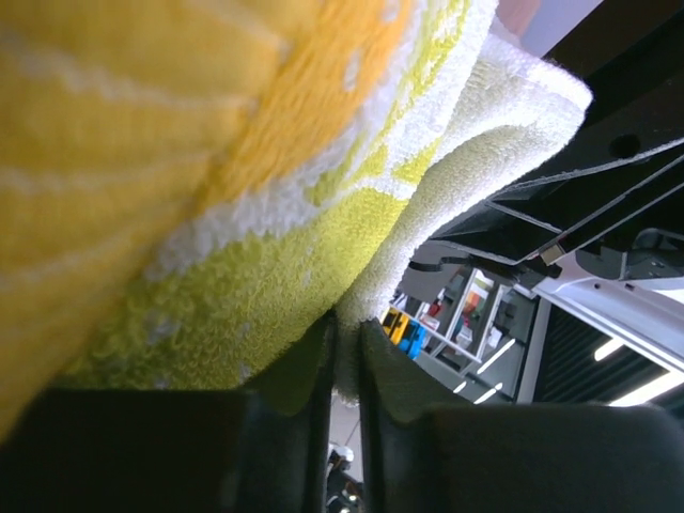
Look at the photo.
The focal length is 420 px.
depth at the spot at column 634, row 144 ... 13 cm.
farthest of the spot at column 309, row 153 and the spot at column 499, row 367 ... The spot at column 499, row 367.
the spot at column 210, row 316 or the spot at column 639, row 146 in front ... The spot at column 210, row 316.
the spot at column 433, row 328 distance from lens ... 461 cm.
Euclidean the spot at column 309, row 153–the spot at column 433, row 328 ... 468 cm.
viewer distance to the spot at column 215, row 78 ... 6 cm.
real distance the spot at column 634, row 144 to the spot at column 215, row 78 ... 13 cm.
